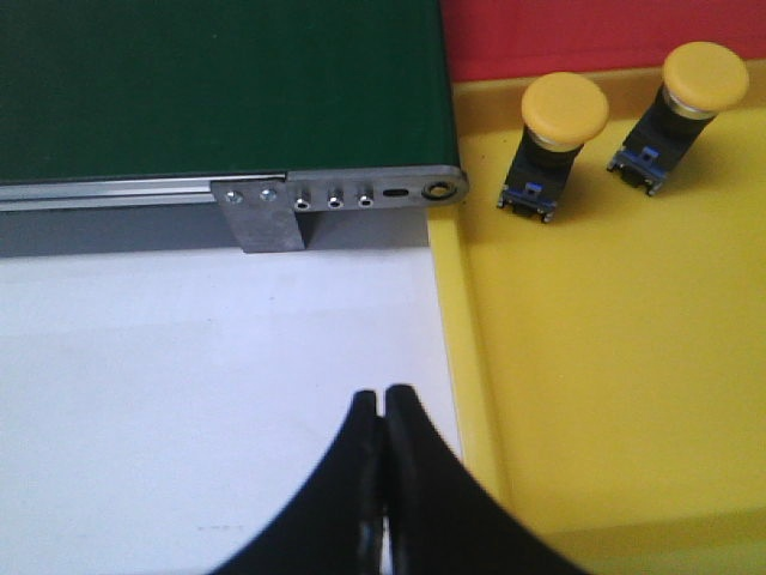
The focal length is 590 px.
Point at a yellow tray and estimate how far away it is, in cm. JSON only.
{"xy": [605, 328], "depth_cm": 29.9}
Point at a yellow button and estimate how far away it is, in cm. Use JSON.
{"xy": [703, 72], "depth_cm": 26.8}
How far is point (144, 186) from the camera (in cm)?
25.9
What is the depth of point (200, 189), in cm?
26.2
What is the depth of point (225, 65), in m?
0.28
